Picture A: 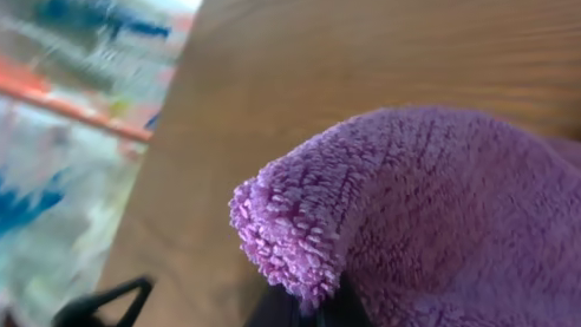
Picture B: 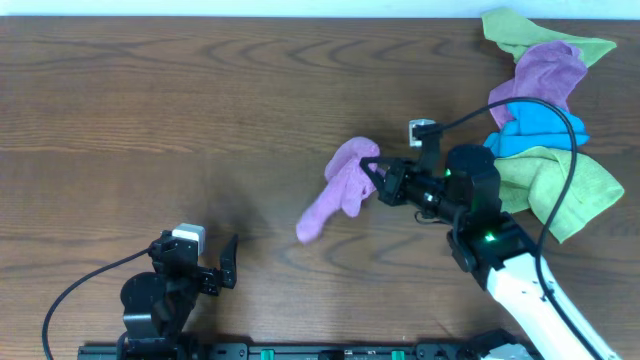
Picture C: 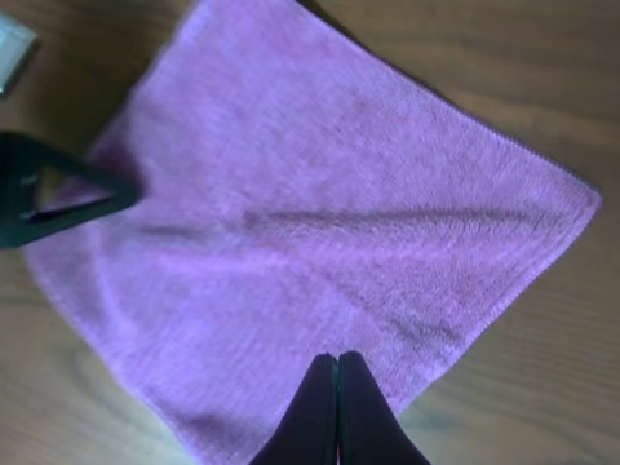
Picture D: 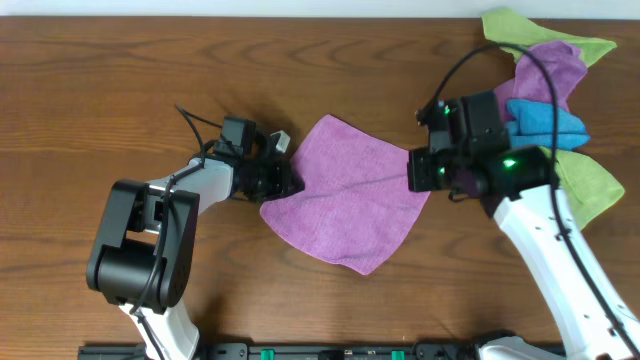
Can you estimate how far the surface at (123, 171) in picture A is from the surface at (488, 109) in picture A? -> 1029 millimetres
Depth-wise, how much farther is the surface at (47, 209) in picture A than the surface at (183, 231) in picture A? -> 399 millimetres
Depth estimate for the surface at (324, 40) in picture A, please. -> 480 millimetres
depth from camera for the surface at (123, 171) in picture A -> 1102 millimetres
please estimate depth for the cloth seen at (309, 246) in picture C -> 277 millimetres
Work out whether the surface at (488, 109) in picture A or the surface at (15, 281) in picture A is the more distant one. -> the surface at (15, 281) in picture A
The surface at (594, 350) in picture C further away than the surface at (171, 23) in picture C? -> nope
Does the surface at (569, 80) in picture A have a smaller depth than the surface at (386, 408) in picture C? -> nope
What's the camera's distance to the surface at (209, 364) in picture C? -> 302 millimetres
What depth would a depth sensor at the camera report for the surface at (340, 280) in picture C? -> 276 millimetres
